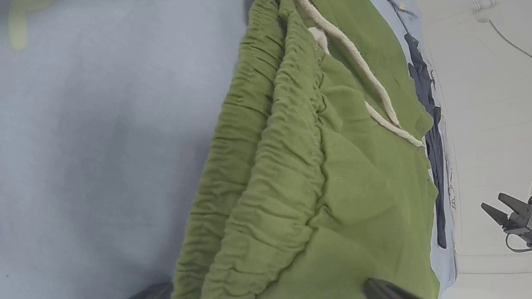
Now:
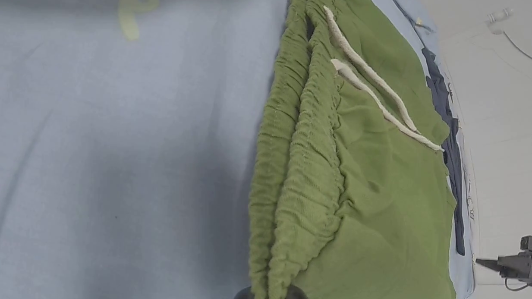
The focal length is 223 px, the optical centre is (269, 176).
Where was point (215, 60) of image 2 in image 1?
[123, 58]
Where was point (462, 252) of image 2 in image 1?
[443, 245]
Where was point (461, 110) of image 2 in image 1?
[443, 98]
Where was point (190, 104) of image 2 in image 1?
[84, 124]
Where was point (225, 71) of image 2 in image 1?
[136, 72]
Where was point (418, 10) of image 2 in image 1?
out of view
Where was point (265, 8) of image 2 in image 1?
out of view
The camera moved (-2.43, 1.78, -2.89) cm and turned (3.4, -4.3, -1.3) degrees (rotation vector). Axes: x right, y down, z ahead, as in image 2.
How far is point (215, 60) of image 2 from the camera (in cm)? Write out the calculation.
Same point in image 1: (123, 58)
Lens distortion: too large to triangulate
Estimated depth ≈ 11.3 cm
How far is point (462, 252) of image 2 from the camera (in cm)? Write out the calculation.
Same point in image 1: (443, 245)
Lens distortion: too large to triangulate
Estimated depth ≈ 46.6 cm
